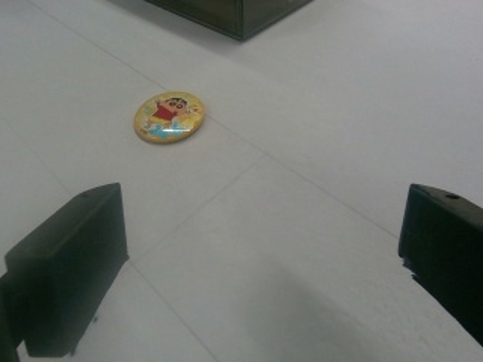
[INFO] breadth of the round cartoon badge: 4.2 cm
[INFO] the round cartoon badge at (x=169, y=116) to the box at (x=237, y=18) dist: 10.7 cm
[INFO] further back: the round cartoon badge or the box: the box
